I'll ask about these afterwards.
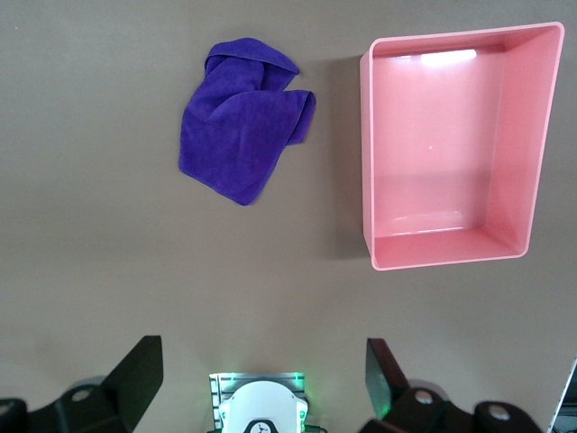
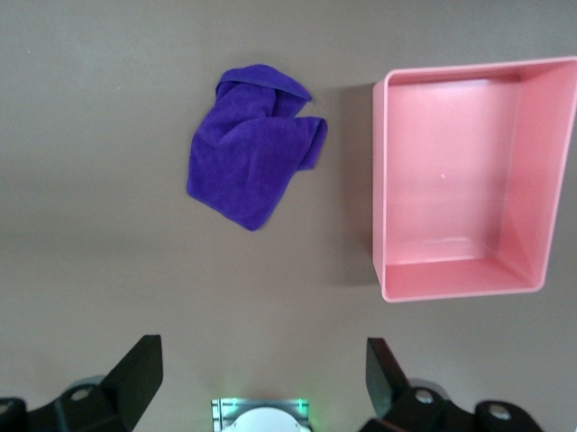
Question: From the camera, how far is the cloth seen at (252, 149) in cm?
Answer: 51.7

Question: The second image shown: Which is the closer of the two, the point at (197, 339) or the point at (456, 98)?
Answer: point at (456, 98)

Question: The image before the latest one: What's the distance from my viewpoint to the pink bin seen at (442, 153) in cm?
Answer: 57.1

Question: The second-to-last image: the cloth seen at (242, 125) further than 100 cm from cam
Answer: No

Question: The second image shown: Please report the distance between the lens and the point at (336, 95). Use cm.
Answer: 52.1

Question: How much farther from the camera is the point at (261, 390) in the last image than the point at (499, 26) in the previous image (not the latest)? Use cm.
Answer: 18.0

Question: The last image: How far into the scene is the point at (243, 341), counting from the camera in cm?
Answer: 65.6

